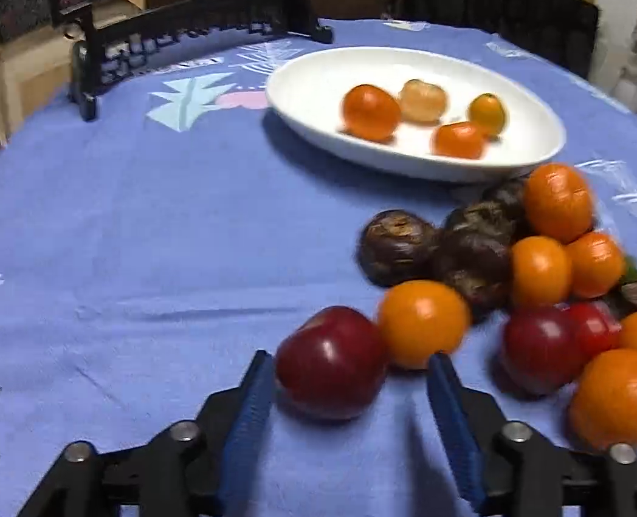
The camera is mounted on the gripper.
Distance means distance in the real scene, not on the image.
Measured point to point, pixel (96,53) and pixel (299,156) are 345 mm apart.
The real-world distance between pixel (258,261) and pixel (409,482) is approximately 128 mm.
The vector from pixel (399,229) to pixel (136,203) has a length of 171 mm.
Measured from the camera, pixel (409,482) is 113 mm away.
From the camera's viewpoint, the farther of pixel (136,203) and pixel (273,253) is pixel (136,203).
